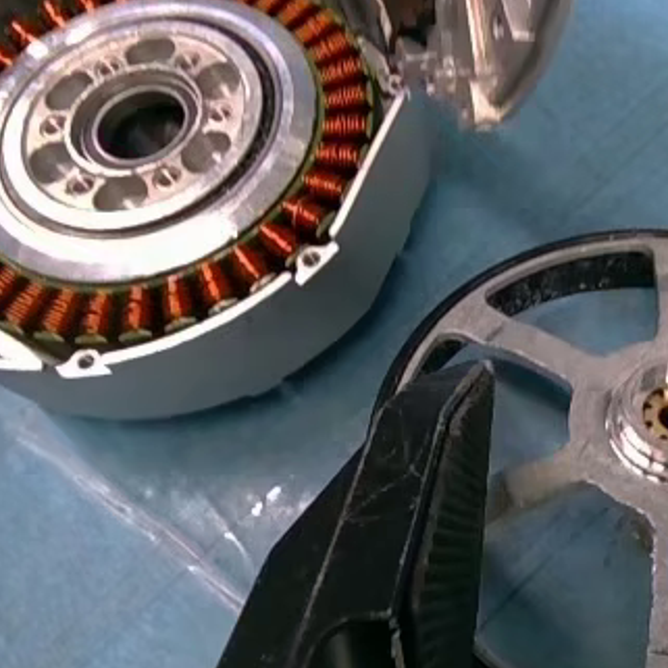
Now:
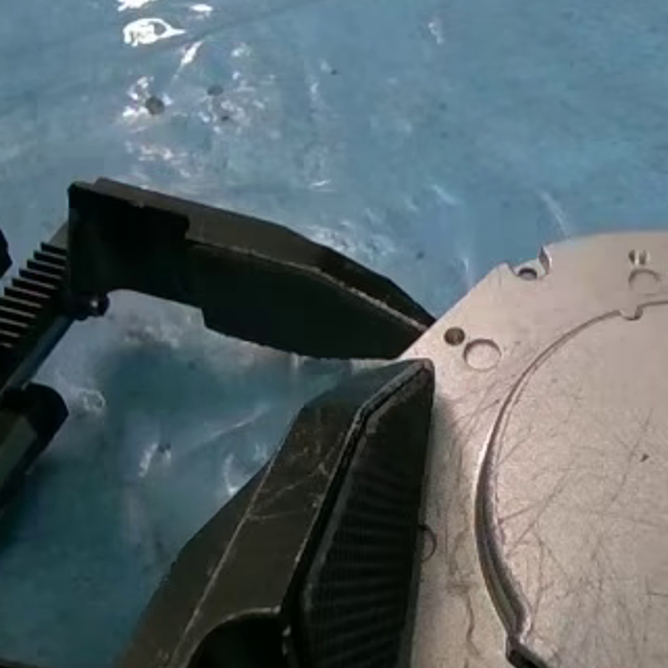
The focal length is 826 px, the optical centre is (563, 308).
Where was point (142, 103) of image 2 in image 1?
out of view
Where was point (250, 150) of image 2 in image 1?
out of view
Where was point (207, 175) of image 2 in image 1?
out of view
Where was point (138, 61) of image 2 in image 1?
out of view
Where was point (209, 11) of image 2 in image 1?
out of view
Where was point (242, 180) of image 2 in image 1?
out of view
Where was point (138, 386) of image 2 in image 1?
out of view
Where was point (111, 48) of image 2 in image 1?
out of view
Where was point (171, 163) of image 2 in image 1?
out of view
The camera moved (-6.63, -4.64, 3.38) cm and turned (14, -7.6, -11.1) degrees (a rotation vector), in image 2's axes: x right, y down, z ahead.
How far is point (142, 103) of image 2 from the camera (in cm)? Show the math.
Same point in image 1: out of view, so can't triangulate
Depth ≈ 24.0 cm
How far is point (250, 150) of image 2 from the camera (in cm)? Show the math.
Same point in image 1: out of view, so can't triangulate
Depth ≈ 22.3 cm
